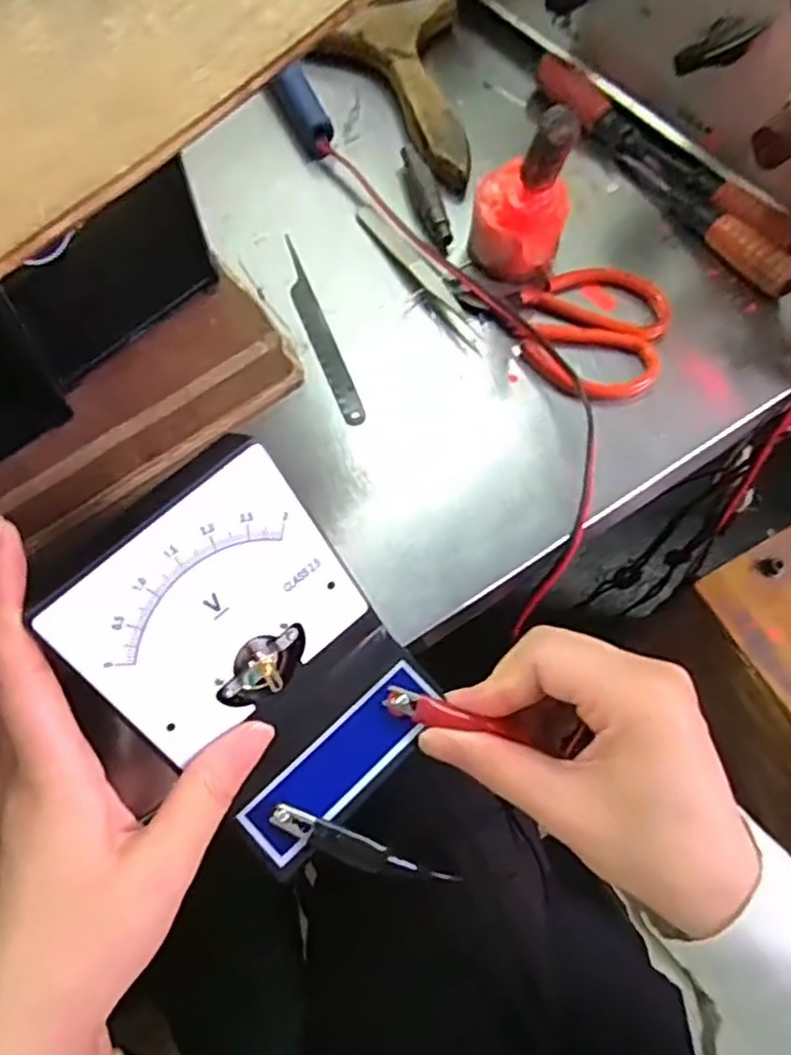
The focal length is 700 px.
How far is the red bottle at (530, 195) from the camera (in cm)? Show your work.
Edges: (553, 106), (520, 285)
Actual span ≈ 8.7 cm
Apparent span = √((553 - 520)² + (285 - 106)²) = 182 px
Depth = focal length × actual span / apparent span = 700 × 8.7 / 182 = 33.5 cm
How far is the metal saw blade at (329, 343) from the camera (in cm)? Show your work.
Edges: (284, 235), (365, 421)
Actual span ≈ 10.4 cm
Apparent span = √((365 - 284)² + (421 - 235)²) = 203 px
Depth = focal length × actual span / apparent span = 700 × 10.4 / 203 = 35.9 cm
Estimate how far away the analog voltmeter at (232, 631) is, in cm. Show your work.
Edges: (128, 518), (381, 780)
Actual span ≈ 13.0 cm
Apparent span = √((381 - 128)² + (780 - 518)²) = 364 px
Depth = focal length × actual span / apparent span = 700 × 13.0 / 364 = 25.0 cm
